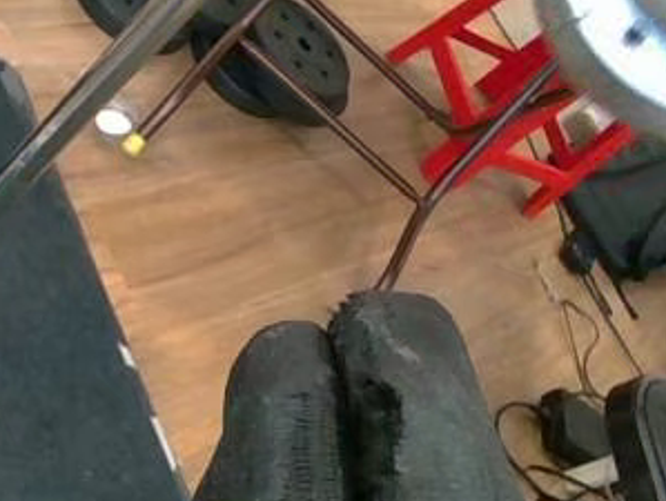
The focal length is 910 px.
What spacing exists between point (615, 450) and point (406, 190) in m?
0.482

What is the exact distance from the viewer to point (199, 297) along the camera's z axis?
1.082 metres

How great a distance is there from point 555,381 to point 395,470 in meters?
1.521

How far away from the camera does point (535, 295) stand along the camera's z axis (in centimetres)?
162.6

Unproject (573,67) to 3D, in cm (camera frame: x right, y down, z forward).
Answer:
(3.9, -3.0, 14.6)

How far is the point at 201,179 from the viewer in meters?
1.180

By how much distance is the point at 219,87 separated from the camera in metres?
1.273

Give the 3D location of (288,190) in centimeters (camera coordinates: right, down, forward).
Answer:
(-6.4, -8.9, 129.5)

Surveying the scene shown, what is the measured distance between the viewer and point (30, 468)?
2.748 ft

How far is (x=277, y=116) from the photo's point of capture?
1323 mm

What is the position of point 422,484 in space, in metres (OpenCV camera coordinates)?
(0.007, 0.018, 0.070)

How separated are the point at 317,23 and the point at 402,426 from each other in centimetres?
134.6

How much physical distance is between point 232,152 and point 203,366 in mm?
343

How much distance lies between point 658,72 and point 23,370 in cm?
82.8

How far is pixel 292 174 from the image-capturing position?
4.318 feet

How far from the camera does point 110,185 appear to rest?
1.062 meters

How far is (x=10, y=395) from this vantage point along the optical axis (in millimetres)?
855

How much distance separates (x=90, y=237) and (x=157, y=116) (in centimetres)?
18.9
